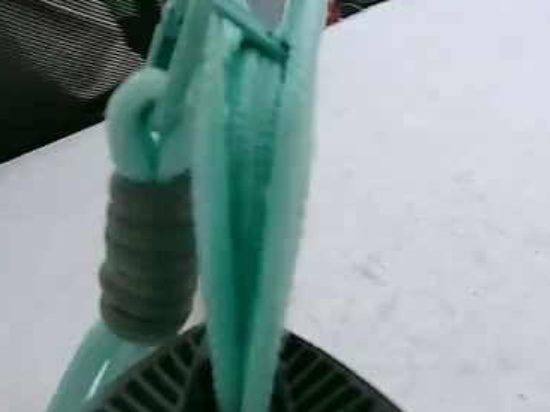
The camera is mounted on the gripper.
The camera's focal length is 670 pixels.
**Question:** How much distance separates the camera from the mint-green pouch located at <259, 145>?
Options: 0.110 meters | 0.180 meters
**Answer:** 0.110 meters

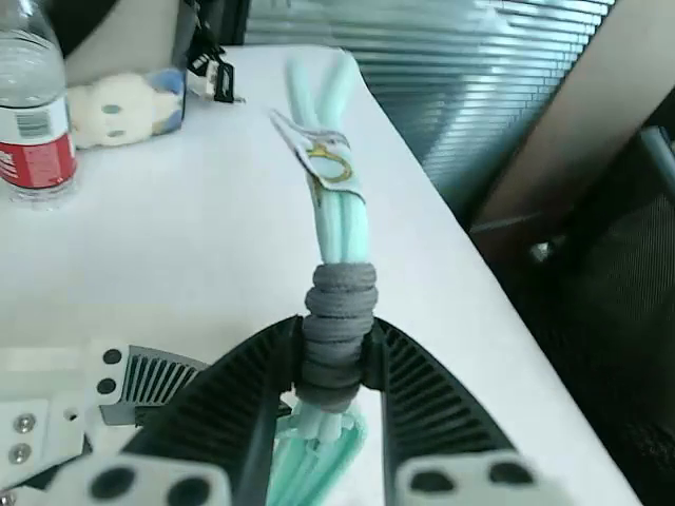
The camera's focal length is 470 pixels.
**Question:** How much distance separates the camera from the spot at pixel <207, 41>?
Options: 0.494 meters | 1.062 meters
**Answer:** 0.494 meters

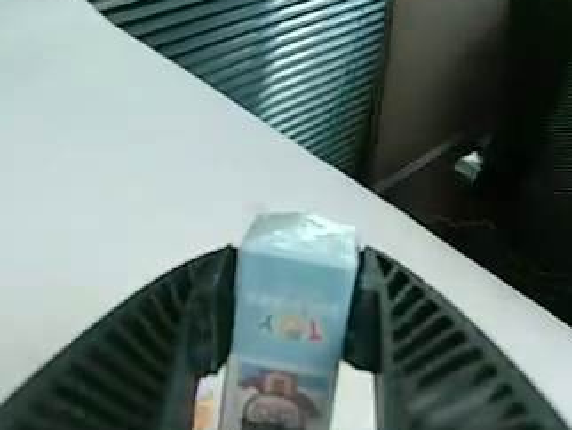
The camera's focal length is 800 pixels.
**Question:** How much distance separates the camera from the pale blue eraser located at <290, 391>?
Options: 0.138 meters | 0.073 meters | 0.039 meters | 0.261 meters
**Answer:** 0.138 meters

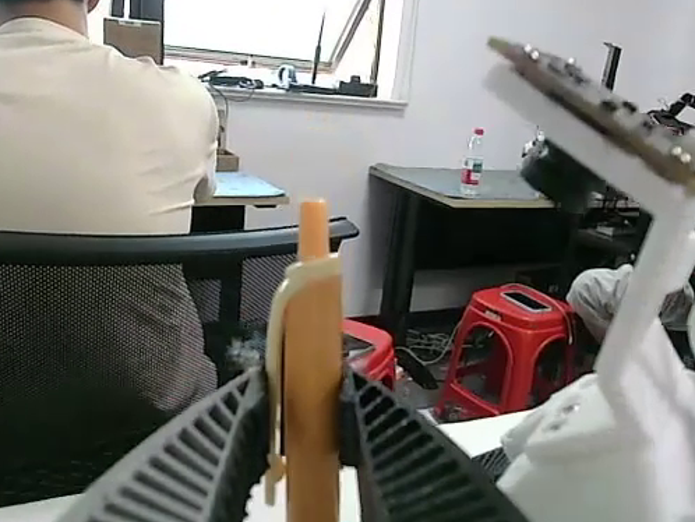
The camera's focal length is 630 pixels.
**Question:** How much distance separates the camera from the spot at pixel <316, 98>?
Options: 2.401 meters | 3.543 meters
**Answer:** 2.401 meters

